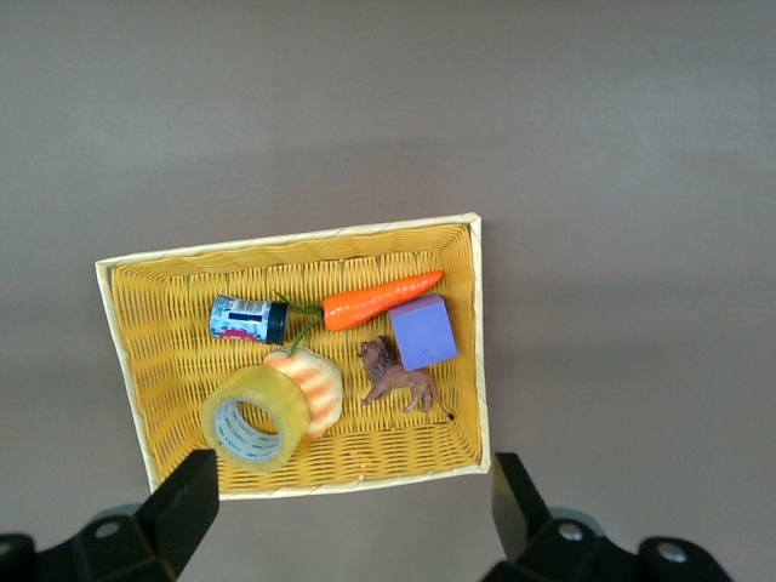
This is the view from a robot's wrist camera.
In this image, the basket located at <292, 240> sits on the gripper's left.
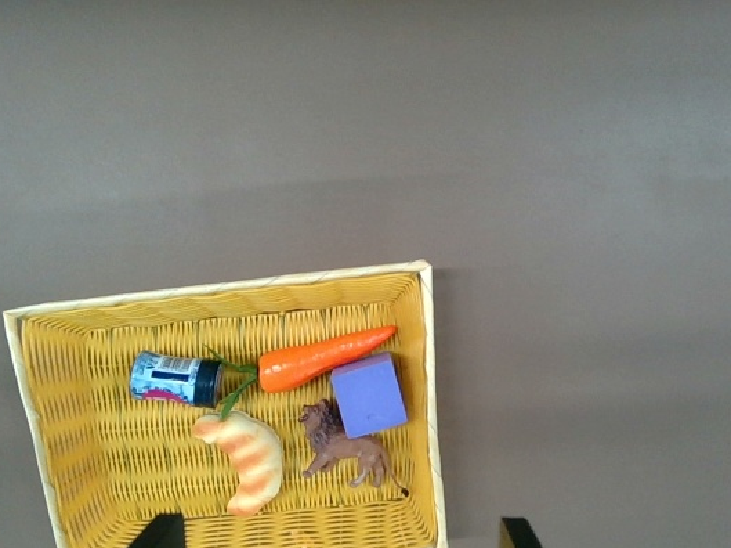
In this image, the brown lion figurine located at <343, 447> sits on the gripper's left.
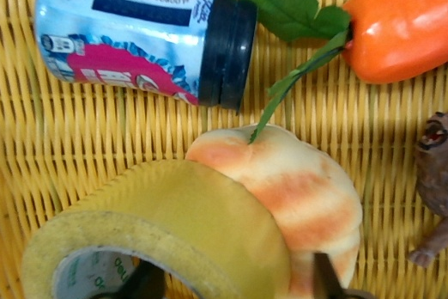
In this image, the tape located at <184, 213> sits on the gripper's left.
